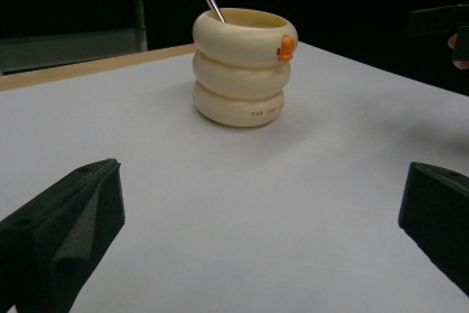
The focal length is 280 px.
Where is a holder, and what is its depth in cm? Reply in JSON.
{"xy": [241, 64], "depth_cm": 24.8}
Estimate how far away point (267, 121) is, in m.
0.299
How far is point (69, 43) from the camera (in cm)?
148.0
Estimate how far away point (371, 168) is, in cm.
26.6
